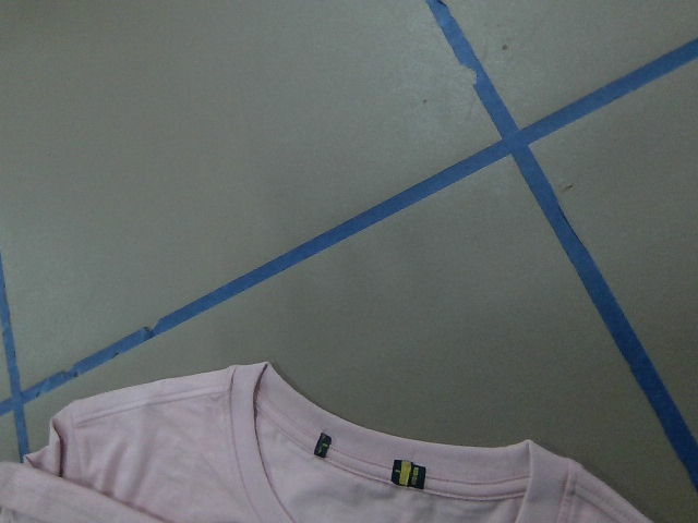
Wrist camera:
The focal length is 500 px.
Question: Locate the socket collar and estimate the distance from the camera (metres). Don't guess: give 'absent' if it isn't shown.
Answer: absent

